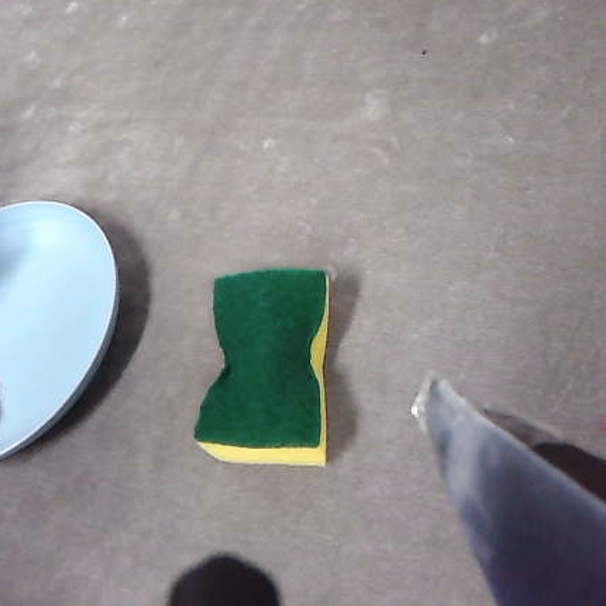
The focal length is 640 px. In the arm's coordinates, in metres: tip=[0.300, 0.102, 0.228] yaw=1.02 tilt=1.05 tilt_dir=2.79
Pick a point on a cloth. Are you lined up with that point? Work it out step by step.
Cloth: at (270, 362)
Going straight down, the gripper lands at: (363, 593)
Gap right in the picture ~ -0.029 m
Gap up in the picture ~ 0.104 m
Picture right, in the arm's axes = (cos(yaw), sin(yaw)) = (cos(1.02), sin(1.02)) = (0.523, 0.852)
Picture up, in the arm's axes = (-sin(yaw), cos(yaw)) = (-0.852, 0.523)
Move = gap right * picture right + gap up * picture up = -0.029 * (0.523, 0.852) + 0.104 * (-0.852, 0.523) = (-0.104, 0.030) m
Target = tip + move = (0.300, 0.102) + (-0.104, 0.030) = (0.196, 0.132) m
Length of the move = sqrt((-0.104)**2 + 0.030**2) = 0.108 m
Lined up (within 0.02 m)? 0.108 >= 0.02, so no
